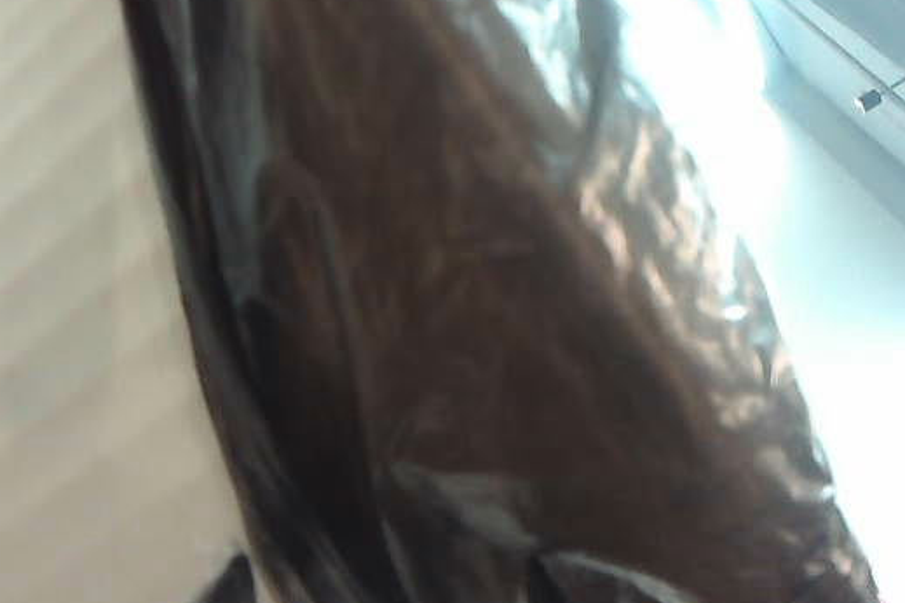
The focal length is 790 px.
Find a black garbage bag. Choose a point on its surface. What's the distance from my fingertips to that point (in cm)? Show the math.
Where the fingertips would meet: pixel (383, 586), depth ≈ 9.5 cm
Black garbage bag: pixel (510, 413), depth ≈ 9.1 cm
Ahead = object depth - fingertip depth = 9.1 - 9.5 = -0.4 cm
Right of the fingertips ≈ 1.5 cm
Down from the fingertips ≈ -2.1 cm
Total distance = sqrt(ahead^2 + right^2 + down^2) = sqrt((-0.4)^2 + 1.5^2 + (-2.1)^2) = 2.6 cm
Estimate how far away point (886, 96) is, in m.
4.67
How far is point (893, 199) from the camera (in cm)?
514.3
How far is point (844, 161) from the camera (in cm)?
542.1
